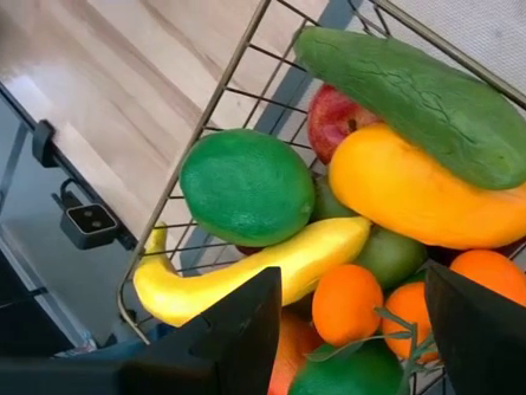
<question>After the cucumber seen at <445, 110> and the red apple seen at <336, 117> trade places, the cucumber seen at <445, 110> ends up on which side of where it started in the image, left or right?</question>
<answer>Left</answer>
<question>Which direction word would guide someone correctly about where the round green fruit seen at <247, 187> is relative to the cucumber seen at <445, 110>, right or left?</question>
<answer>Left</answer>
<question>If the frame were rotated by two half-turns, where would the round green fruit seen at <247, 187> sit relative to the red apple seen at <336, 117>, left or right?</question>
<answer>Left</answer>
